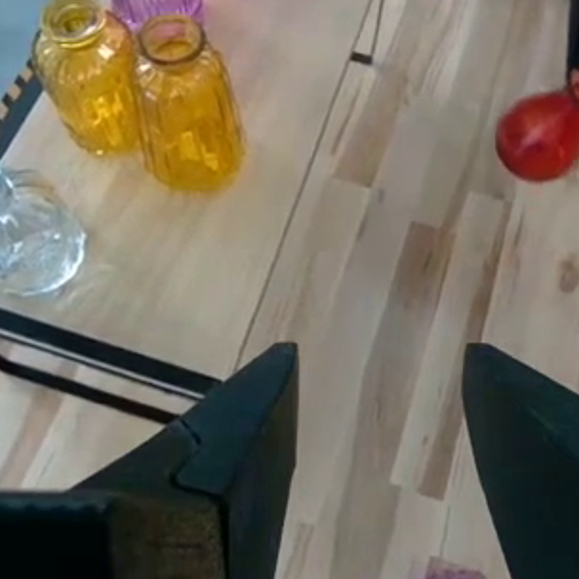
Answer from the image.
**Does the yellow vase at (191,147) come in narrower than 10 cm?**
Yes.

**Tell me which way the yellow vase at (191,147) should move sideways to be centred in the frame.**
Right.

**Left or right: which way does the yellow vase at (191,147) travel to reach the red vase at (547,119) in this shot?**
Right.

